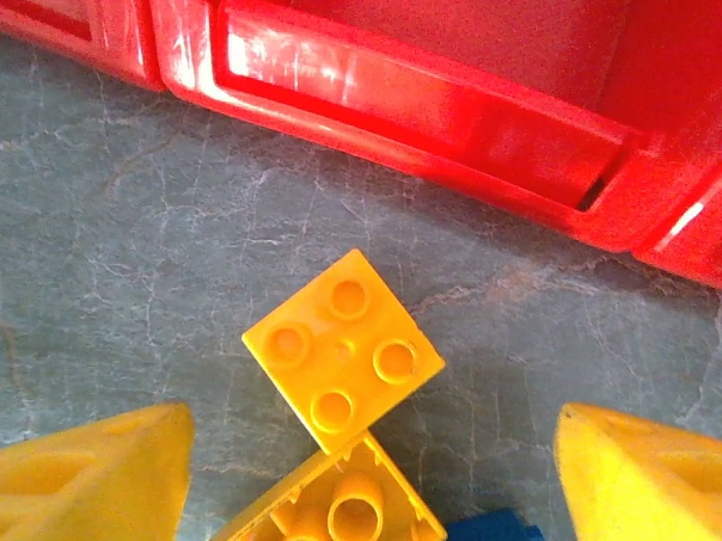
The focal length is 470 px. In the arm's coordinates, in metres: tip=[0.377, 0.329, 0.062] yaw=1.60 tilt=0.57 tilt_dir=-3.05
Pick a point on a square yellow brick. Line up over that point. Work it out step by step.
Square yellow brick: pixel (344, 350)
Going straight down, the gripper lands at: (375, 423)
Error right in the picture ≈ -0.006 m
Error up in the picture ≈ 0.015 m
Picture right, in the arm's axes = (cos(yaw), sin(yaw)) = (cos(1.60), sin(1.60)) = (-0.029, 1.000)
Picture up, in the arm's axes = (-sin(yaw), cos(yaw)) = (-1.000, -0.029)
Move = error right × picture right + error up × picture up = -0.006 × (-0.029, 1.000) + 0.015 × (-1.000, -0.029) = (-0.015, -0.006) m
Goal = tip + move = (0.377, 0.329) + (-0.015, -0.006) = (0.362, 0.323) m
Distance to move = √((-0.015)² + (-0.006)²) = 0.016 m
Lined up before the move (within 0.02 m)? 0.016 < 0.02, so yes
